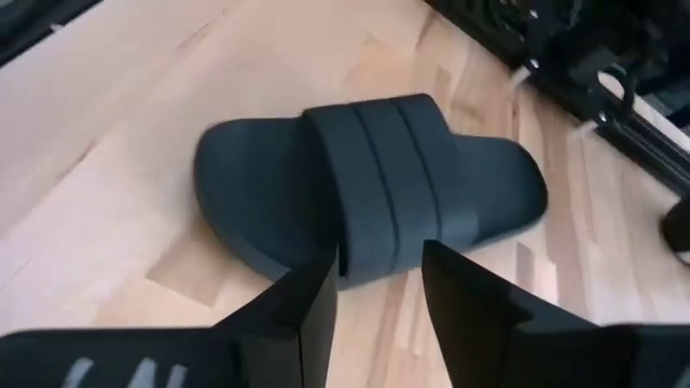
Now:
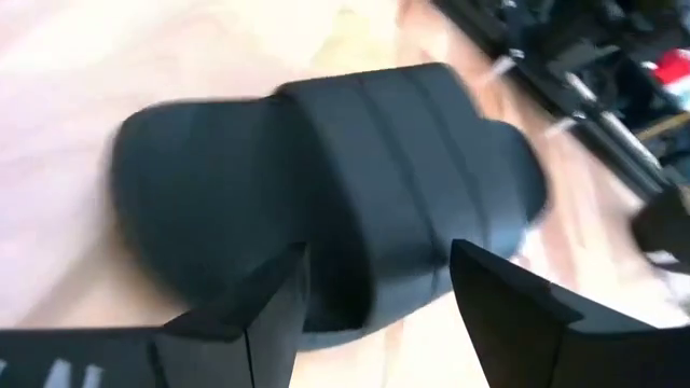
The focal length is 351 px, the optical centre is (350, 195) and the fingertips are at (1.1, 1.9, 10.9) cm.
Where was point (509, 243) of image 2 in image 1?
[460, 238]
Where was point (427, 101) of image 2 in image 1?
[408, 127]
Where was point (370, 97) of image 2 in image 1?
[363, 123]
